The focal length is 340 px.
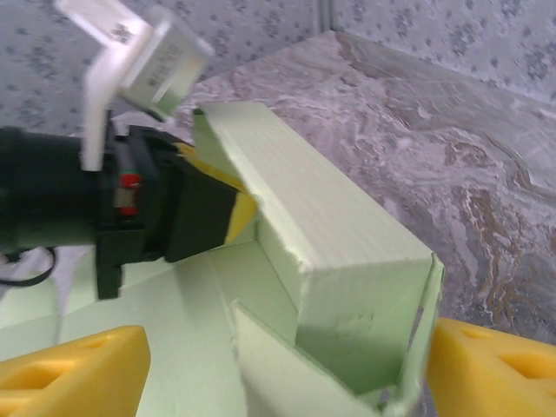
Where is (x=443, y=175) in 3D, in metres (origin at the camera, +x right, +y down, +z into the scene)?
(0.174, -0.035, 0.358)

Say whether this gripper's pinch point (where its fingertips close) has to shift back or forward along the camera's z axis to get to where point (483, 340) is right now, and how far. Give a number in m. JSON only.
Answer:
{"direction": "back", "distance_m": 0.019}

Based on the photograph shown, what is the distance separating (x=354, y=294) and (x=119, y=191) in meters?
0.109

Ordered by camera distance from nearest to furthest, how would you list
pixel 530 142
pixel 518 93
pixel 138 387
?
pixel 138 387 → pixel 530 142 → pixel 518 93

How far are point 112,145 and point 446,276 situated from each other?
26.3cm

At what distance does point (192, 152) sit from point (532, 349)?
6.97 inches

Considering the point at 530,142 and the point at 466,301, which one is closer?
the point at 466,301

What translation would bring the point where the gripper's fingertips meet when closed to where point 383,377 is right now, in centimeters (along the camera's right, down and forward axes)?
(3.1, 1.6, 0.9)

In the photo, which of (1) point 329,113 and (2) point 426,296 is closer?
(2) point 426,296

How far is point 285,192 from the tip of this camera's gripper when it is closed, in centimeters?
4.2

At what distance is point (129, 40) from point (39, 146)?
0.208 feet

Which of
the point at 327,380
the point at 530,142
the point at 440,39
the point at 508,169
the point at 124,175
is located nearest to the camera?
the point at 327,380

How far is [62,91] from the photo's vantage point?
0.548m

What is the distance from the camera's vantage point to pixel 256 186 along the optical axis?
105mm

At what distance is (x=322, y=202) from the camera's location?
3.94 inches

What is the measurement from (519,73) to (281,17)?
1.441 ft

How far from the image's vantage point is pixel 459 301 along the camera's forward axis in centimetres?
26.3

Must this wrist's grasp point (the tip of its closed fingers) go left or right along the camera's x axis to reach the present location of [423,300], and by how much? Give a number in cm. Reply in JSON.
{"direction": "right", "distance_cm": 3.7}

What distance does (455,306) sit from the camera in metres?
0.261

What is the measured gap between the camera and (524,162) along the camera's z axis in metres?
0.354

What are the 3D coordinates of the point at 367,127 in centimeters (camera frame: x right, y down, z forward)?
(11.4, -10.6, 43.9)

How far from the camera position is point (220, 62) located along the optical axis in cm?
66.1

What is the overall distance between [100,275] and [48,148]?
0.205ft

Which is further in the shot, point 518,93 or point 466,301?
point 518,93

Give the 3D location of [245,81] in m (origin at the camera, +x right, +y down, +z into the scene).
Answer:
(-0.058, -0.221, 0.585)

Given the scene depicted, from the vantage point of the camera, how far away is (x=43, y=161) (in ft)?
0.487

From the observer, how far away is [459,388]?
0.075 metres
